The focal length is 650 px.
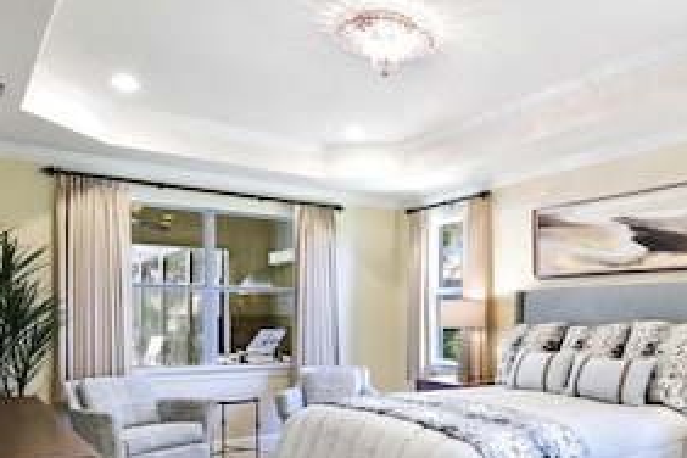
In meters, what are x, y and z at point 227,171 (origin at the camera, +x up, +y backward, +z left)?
(0.42, -6.00, 0.88)

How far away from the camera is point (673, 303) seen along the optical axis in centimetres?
379

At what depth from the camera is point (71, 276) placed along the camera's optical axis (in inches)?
218

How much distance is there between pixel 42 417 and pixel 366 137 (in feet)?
12.0

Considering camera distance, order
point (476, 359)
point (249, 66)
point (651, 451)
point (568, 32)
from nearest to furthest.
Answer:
point (651, 451)
point (568, 32)
point (249, 66)
point (476, 359)

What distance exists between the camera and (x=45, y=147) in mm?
5537

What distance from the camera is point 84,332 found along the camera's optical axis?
216 inches

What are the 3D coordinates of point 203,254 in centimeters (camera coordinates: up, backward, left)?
(-29, -638, 118)

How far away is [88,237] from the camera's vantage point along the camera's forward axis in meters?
5.65

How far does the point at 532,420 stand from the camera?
2955mm

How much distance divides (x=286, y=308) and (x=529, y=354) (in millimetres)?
2881

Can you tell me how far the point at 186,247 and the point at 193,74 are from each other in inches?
85.2

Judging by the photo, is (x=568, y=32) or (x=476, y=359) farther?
(x=476, y=359)

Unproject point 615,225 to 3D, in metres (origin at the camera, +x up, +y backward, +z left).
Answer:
(0.04, -4.46, -1.97)

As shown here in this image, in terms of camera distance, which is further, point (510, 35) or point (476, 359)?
point (476, 359)

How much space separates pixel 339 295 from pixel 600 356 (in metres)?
3.21

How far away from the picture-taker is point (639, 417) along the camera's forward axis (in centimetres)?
308

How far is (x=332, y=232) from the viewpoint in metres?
6.60

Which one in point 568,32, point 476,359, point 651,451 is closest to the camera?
point 651,451

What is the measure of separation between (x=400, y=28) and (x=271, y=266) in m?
3.70

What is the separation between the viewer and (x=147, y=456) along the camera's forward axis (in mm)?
4706

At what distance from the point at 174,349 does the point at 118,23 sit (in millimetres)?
3135

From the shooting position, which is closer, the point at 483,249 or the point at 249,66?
the point at 249,66
